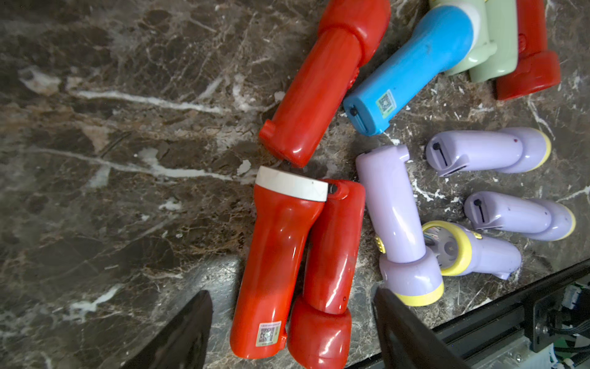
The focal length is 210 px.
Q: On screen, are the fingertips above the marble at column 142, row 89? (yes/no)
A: No.
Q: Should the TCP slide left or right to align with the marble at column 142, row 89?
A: Left, no doubt.
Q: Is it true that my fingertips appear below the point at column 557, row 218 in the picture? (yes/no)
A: Yes.
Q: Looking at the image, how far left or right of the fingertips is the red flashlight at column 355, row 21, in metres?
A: Probably 0.041 m right.
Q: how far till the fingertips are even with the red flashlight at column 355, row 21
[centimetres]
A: About 10.2 cm along the axis.
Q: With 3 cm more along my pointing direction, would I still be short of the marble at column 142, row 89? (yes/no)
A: yes
